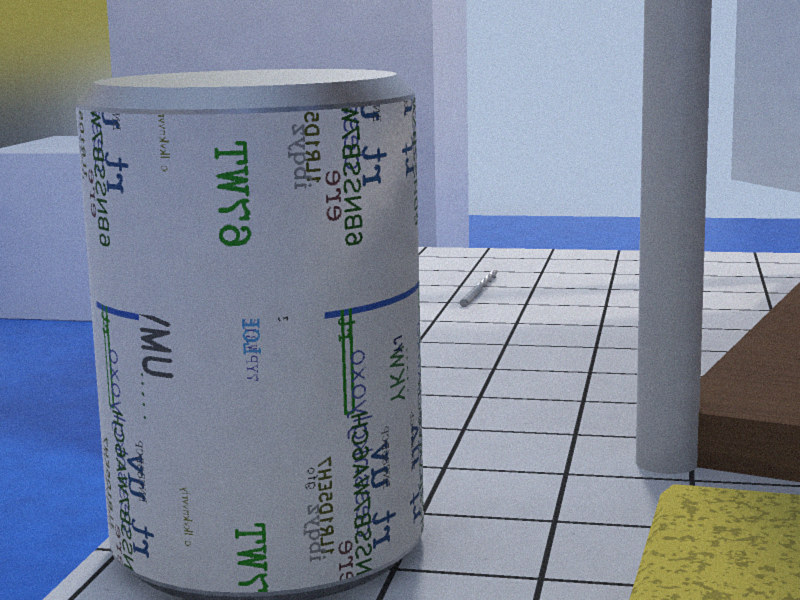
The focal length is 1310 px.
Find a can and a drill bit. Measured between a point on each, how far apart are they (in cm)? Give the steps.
Can: pixel (256, 326), depth ≈ 26.2 cm
Drill bit: pixel (477, 289), depth ≈ 56.5 cm
Difference across the image ≈ 6.3 cm
Depth difference = 56.5 - 26.2 = 30.3 cm
Straight-line distance = sqrt(difference across the image^2 + depth difference^2) = sqrt(6.3^2 + 30.3^2) = 30.9 cm
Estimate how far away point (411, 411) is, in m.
0.291
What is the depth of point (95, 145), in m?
0.268
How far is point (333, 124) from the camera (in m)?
0.259
